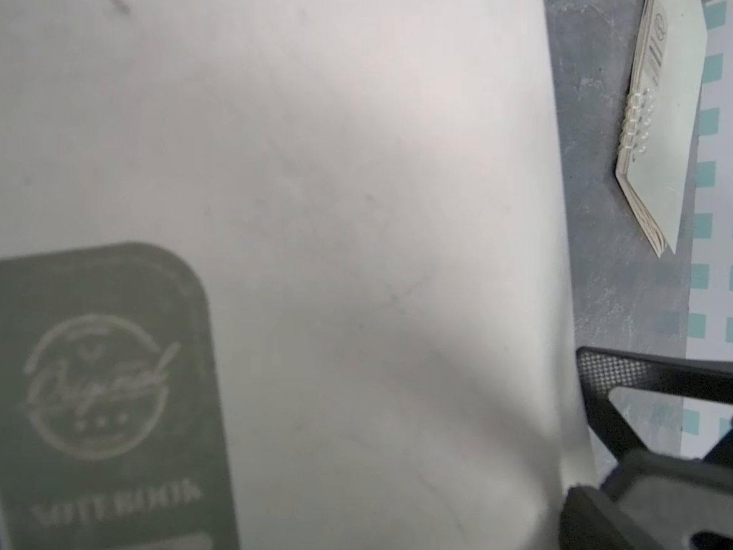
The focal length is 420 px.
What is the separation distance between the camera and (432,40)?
0.263ft

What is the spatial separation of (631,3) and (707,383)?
28.4cm

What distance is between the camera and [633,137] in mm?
297

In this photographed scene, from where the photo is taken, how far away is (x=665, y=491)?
0.095 m

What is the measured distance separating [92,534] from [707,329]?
0.688 m

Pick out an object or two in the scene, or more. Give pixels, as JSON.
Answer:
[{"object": "grey-green label", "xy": [92, 421]}]

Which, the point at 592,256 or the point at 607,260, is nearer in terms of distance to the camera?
the point at 592,256

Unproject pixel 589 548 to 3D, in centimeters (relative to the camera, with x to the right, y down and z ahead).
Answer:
(4.5, 5.2, 8.6)

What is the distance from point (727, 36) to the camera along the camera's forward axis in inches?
20.94

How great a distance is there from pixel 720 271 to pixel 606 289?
0.365 meters

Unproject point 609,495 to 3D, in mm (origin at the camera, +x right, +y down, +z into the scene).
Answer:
(56, 48, 99)

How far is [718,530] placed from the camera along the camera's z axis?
93mm

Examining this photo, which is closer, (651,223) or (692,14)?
(651,223)

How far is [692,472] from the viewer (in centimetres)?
9.6

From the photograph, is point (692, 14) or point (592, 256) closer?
point (592, 256)

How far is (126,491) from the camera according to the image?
0.062 m

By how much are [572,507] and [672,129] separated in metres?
0.381

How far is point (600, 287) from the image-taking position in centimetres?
29.5
